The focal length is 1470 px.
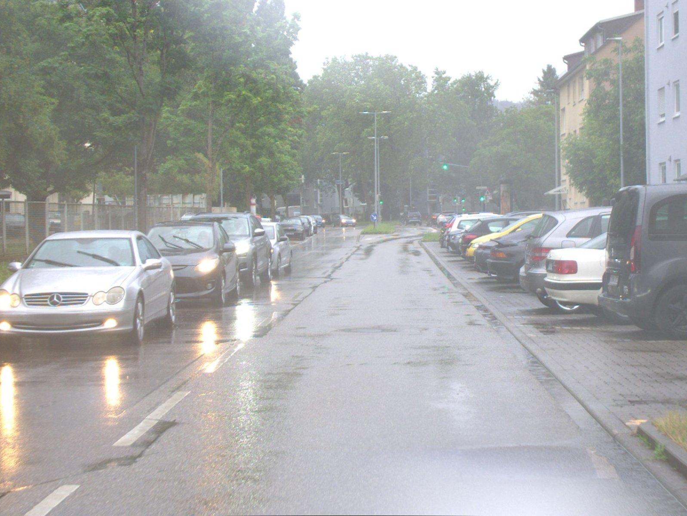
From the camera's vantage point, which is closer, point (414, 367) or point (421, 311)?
point (414, 367)

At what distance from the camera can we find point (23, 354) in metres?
17.5

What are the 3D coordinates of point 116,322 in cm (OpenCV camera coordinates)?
(-263, 75, 1706)

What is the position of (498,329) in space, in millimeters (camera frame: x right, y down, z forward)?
(1903, 870, 18047)

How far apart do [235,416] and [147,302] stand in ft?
21.7

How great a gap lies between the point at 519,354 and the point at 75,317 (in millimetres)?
5242

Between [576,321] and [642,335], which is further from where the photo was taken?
[576,321]

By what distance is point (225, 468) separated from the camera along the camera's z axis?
8637 millimetres

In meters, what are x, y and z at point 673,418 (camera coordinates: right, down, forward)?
(2.14, 1.03, 9.55)

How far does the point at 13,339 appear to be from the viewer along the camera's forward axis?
684 inches

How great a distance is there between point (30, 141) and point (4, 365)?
26206 millimetres

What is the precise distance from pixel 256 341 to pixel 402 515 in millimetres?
9601

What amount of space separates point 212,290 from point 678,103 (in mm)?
32963

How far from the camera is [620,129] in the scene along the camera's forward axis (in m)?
63.1

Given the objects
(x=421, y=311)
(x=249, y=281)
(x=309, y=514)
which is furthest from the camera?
(x=249, y=281)

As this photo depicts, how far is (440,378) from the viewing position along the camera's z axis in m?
13.2

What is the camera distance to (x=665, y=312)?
18.0 m

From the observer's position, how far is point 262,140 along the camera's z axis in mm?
65197

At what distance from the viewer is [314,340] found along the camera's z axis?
1697 centimetres

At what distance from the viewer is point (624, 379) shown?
12728 millimetres

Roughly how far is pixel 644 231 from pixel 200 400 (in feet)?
23.3

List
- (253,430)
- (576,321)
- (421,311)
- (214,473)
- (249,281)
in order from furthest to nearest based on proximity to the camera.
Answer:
1. (249,281)
2. (421,311)
3. (576,321)
4. (253,430)
5. (214,473)
